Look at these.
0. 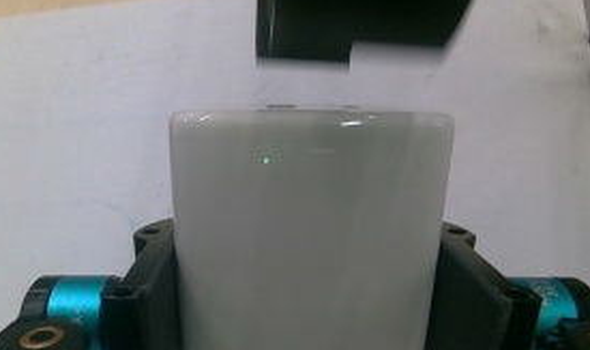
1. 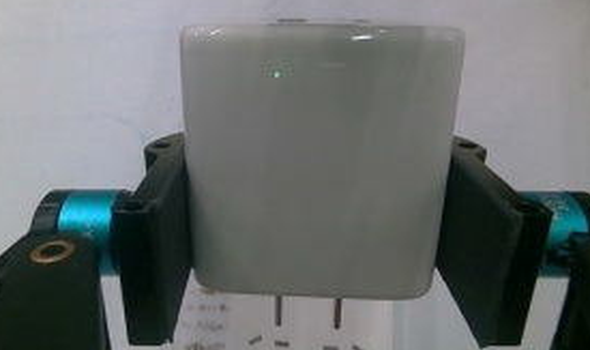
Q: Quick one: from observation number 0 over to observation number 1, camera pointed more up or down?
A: down
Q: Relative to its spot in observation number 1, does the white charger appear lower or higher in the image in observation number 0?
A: lower
